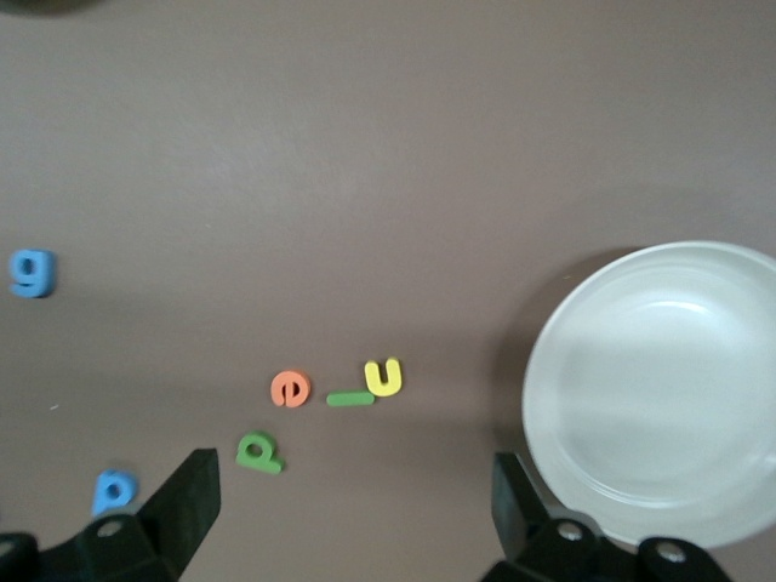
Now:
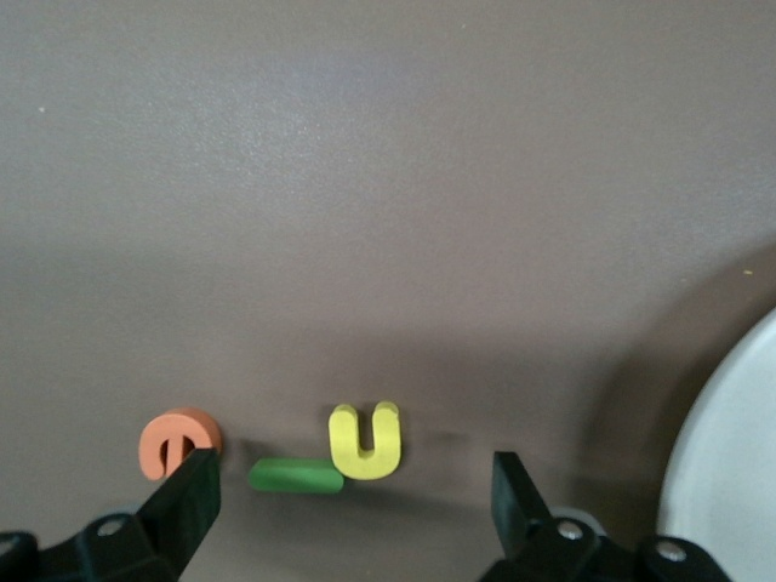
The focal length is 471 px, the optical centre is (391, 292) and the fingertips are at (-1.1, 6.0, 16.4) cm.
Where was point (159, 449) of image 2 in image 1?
[281, 390]
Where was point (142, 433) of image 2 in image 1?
[272, 382]
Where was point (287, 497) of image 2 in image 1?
[347, 408]
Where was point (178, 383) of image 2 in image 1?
[286, 356]
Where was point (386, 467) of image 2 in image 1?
[395, 389]
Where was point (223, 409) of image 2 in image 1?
[310, 367]
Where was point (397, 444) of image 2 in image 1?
[399, 377]
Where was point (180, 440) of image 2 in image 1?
[291, 384]
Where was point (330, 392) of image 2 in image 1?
[363, 354]
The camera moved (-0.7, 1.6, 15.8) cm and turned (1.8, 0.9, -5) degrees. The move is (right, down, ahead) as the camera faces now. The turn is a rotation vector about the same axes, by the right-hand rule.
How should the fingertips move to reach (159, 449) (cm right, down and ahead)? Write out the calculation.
Same point in image 1: (281, 390)
Lens distortion: small
Corrected for the turn = (281, 390) rotated by (-1.8, -0.9, 5) degrees = (264, 396)
Parallax in x = 264 - 159 = 105 px
Pixels from centre = 264 - 391 = -127 px
Depth = (focal length × move right - pixels from centre × move ahead) / parallax = (471 × (-0.7) - (-127) × 15.8) / 105 = (-329.7 - (-2006.6)) / 105 = 1676.9 / 105 = 16.0 cm
Right of the camera = (x - centre x) × depth / focal length = (159 - 391) × 16.0 / 471 = -7.9 cm
Down from the camera = (y - centre y) × depth / focal length = (449 - 292) × 16.0 / 471 = 5.3 cm
From the fingertips = (right, down, depth) - fingertips = (-7.9, 5.3, 16.0) - (-1.1, 6.0, 16.4) = (-6.8, -0.7, -0.4) cm
If I closed now, would that point be between the fingertips? no
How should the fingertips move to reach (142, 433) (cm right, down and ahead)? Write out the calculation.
Same point in image 1: (272, 382)
Lens distortion: small
Corrected for the turn = (272, 382) rotated by (-1.8, -0.9, 5) degrees = (255, 387)
Parallax in x = 255 - 142 = 113 px
Pixels from centre = 255 - 391 = -136 px
Depth = (focal length × move right - pixels from centre × move ahead) / parallax = (471 × (-0.7) - (-136) × 15.8) / 113 = (-329.7 - (-2148.8)) / 113 = 1819.1 / 113 = 16.1 cm
Right of the camera = (x - centre x) × depth / focal length = (142 - 391) × 16.1 / 471 = -8.5 cm
Down from the camera = (y - centre y) × depth / focal length = (433 - 292) × 16.1 / 471 = 4.8 cm
From the fingertips = (right, down, depth) - fingertips = (-8.5, 4.8, 16.1) - (-1.1, 6.0, 16.4) = (-7.4, -1.2, -0.3) cm
If I closed now, would that point be between the fingertips? no
